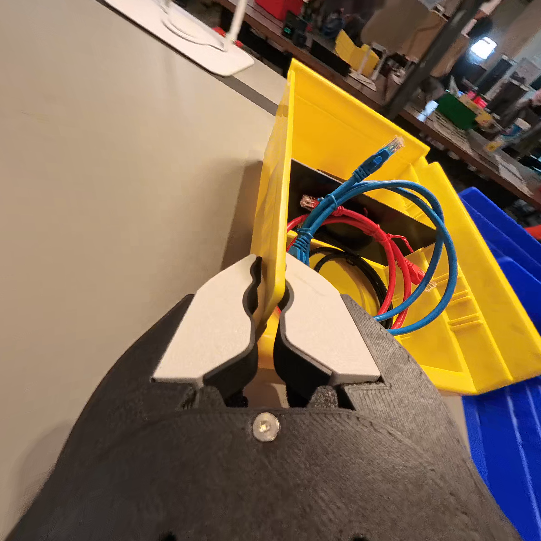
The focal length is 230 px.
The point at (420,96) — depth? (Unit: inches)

Approximately 58.6 in

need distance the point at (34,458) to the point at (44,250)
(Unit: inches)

Approximately 5.1 in

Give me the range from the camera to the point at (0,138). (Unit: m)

Approximately 0.193 m

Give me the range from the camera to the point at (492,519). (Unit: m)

Approximately 0.041 m

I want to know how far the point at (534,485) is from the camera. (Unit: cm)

Approximately 30.6 cm

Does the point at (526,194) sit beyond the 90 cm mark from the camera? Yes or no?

Yes

